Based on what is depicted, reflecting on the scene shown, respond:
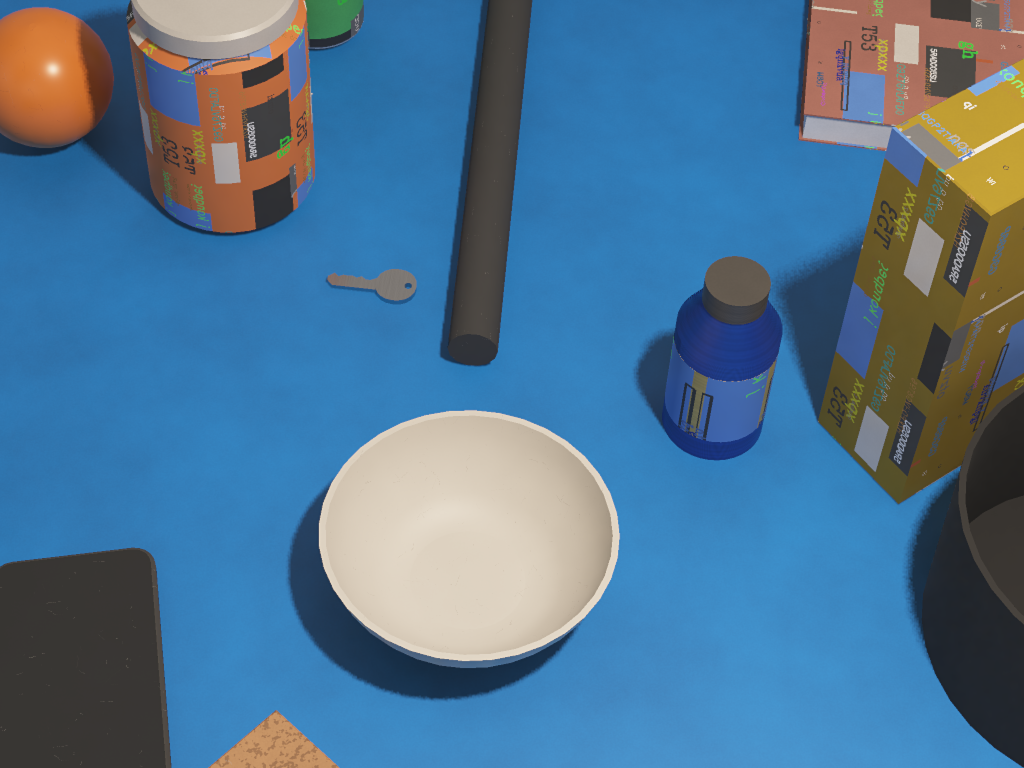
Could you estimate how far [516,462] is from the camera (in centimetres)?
97.5

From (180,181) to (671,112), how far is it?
27.9cm

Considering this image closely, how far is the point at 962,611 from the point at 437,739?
23.4 centimetres

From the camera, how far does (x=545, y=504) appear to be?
3.187 ft

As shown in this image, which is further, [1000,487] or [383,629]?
[1000,487]

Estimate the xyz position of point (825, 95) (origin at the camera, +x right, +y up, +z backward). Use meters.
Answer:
(0.172, 0.158, -1.141)

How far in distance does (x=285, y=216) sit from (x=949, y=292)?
0.371m

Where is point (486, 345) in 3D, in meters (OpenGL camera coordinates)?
(-0.013, 0.019, -1.028)

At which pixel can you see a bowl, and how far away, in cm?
[468, 538], 97.3 cm

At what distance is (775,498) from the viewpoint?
999 mm

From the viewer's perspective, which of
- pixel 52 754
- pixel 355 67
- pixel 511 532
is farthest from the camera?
pixel 355 67

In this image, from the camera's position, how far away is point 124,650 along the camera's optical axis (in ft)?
3.035

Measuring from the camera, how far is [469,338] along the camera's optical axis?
1.024 meters

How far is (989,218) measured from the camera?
83.9 centimetres

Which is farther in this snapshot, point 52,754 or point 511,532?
point 511,532

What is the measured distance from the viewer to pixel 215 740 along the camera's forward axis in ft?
2.981

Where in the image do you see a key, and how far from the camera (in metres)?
[382, 285], 1.068 metres

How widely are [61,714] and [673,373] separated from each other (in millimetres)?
321

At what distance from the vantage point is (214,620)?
94.6cm
